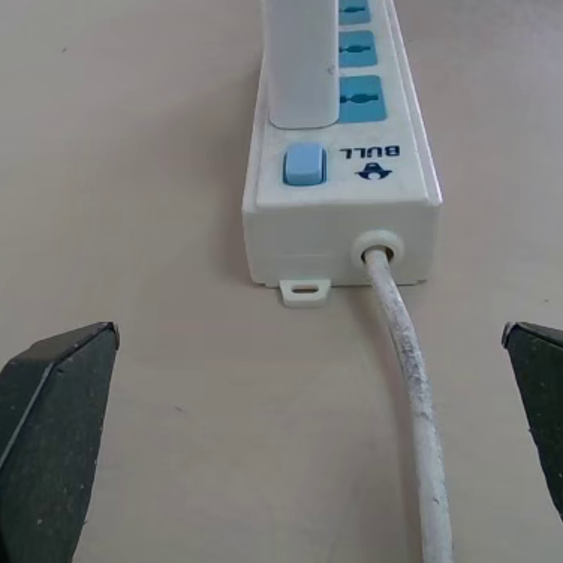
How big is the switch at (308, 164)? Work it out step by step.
Actual span ≈ 1.2 cm
Opposite edges: (285, 164), (325, 164)
Span in the image = 325 − 285 = 40 px
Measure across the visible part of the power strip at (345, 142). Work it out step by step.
Actual span ≈ 5.6 cm
Opposite edges: (249, 165), (423, 124)
Span in the image = √((423 − 249)² + (165 − 124)²) = 179 px
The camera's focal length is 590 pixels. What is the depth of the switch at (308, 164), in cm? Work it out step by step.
Distance = focal length × actual span / span in the image = 590 × 1.2 / 40 = 17.7 cm
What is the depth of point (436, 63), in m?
0.280
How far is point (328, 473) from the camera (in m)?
0.141
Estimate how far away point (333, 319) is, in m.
0.178
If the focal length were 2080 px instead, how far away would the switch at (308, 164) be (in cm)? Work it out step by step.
Distance = focal length × actual span / span in the image = 2080 × 1.2 / 40 = 62.4 cm
